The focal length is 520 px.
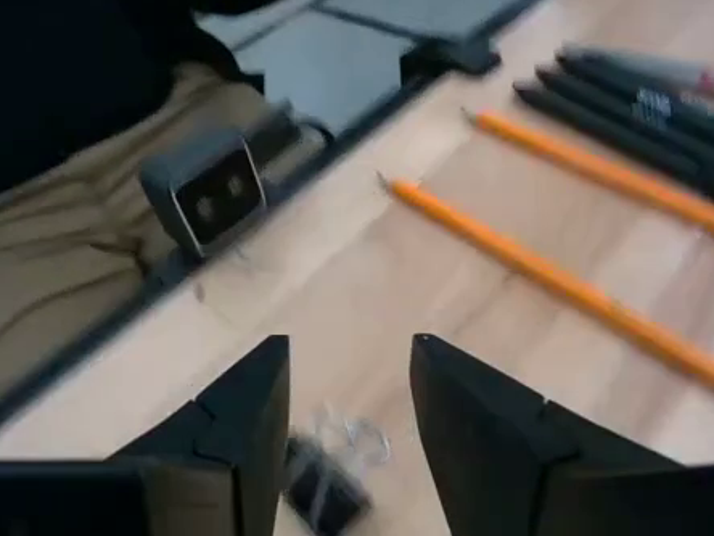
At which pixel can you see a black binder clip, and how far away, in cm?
(325, 488), 16.5 cm

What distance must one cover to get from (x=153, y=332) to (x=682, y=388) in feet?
0.653

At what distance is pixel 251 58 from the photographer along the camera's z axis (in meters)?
2.013

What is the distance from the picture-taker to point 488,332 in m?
0.204

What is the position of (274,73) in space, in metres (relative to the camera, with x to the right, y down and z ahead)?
(-0.315, -0.732, 1.921)

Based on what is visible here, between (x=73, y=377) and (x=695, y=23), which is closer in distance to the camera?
(x=73, y=377)

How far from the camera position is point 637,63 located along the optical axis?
0.294 metres

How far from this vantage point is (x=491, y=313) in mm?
210

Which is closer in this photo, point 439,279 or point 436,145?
point 439,279

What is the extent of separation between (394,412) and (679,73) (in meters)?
0.238

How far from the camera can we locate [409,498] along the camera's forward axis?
6.60 inches

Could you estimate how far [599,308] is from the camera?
20.4 centimetres

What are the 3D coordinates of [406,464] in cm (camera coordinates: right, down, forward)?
(1.6, 6.5, 17.5)

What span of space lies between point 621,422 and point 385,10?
7.303 ft

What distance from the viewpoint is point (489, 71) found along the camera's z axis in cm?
31.4

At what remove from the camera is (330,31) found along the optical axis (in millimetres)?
2077

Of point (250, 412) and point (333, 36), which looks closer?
point (250, 412)

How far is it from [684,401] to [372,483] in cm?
10.6
